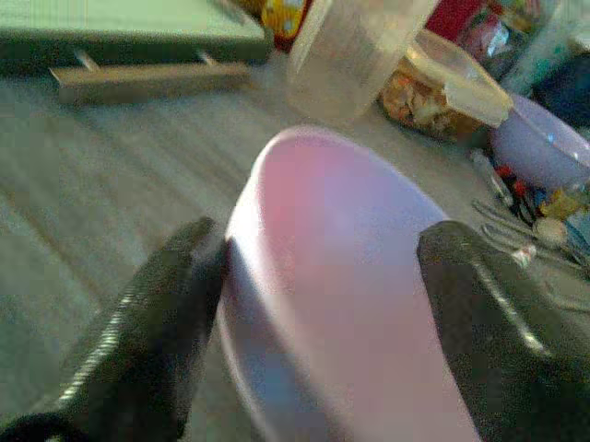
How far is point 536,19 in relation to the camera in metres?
0.45

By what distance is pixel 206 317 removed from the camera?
0.258ft

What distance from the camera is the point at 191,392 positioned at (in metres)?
0.07

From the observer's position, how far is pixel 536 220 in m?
0.37

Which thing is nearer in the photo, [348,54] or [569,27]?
[348,54]

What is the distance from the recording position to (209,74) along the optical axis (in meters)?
0.25

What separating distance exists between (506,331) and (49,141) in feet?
0.63

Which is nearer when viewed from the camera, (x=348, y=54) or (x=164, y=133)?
(x=164, y=133)

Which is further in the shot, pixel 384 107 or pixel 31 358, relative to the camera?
pixel 384 107

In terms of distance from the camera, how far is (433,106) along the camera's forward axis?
0.36 meters

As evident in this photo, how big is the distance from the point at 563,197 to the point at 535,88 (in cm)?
19.6

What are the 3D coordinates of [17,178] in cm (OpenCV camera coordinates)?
(-11.3, -1.5, 15.1)

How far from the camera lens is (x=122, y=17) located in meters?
0.24

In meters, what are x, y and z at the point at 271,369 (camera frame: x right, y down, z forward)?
(-0.005, 0.032, 0.078)

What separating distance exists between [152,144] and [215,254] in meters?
0.14

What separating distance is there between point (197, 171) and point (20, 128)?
8.0 cm

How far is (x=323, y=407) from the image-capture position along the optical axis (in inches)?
2.67

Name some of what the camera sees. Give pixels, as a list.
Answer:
- purple bowl (340, 304)
